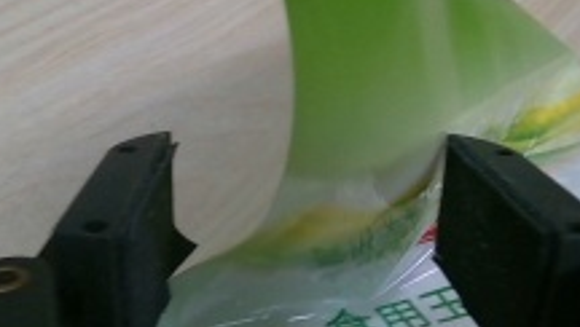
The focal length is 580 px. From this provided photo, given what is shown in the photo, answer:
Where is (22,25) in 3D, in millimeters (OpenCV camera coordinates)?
(-75, -38, 160)

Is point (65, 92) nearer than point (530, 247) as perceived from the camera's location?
No

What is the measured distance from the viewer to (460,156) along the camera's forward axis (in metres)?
0.101

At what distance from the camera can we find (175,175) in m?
0.156

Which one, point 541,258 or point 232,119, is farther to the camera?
point 232,119

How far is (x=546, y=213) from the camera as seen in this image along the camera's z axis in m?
0.080

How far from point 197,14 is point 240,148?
4.5 cm

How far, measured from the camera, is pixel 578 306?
0.257 feet

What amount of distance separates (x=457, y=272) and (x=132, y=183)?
5.7 centimetres

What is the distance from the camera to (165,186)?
3.88 inches

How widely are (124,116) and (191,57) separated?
28mm

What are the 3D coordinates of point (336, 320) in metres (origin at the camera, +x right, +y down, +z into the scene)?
(0.010, 0.033, 0.124)

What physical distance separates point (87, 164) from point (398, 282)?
0.279 ft

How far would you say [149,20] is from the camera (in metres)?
0.172

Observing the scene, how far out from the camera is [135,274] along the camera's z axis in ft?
0.257

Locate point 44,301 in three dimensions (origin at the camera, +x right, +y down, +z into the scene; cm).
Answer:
(-2.9, 1.6, 6.7)

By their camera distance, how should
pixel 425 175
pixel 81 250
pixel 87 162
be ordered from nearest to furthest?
pixel 81 250 < pixel 425 175 < pixel 87 162

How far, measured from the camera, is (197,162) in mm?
159

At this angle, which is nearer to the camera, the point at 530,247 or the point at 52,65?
the point at 530,247

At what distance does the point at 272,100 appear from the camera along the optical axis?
17.2 centimetres

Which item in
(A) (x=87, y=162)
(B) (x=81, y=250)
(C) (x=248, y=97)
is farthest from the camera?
(C) (x=248, y=97)

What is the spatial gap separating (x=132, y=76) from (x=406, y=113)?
81 millimetres

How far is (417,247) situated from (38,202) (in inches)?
3.64
